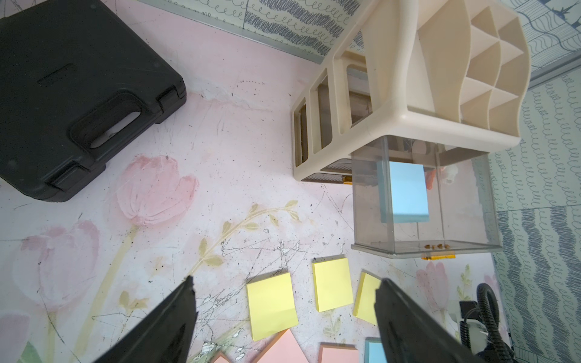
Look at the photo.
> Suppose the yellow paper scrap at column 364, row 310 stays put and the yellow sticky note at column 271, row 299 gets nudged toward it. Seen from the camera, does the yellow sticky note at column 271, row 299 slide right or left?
right
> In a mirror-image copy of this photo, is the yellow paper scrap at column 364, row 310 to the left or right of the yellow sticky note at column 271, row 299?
left
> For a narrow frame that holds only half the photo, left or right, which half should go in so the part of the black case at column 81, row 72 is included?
left
